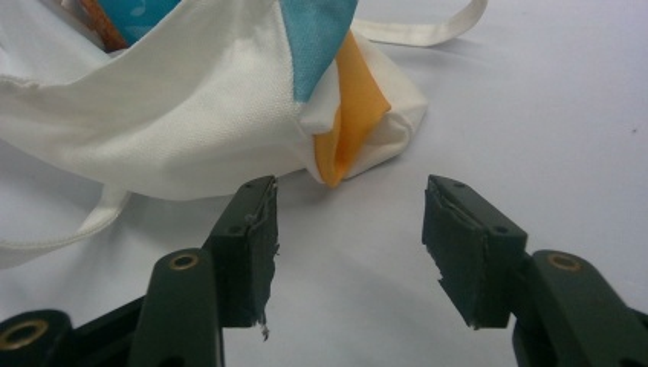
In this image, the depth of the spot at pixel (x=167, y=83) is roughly 139 millimeters.
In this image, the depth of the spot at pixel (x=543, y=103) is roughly 197 millimeters.
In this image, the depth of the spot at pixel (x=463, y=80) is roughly 219 millimeters.
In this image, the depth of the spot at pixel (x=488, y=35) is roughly 249 millimeters.
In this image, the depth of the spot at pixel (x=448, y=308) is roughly 132 millimeters.
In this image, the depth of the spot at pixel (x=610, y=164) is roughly 165 millimeters.
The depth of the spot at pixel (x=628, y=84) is 197 millimeters.
